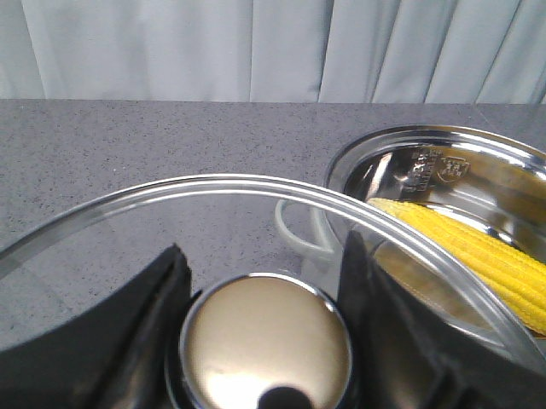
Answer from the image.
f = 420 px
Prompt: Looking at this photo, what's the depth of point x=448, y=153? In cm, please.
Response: 40.8 centimetres

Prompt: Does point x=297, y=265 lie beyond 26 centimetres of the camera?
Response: yes

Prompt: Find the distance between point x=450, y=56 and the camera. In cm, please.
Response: 68.5 centimetres

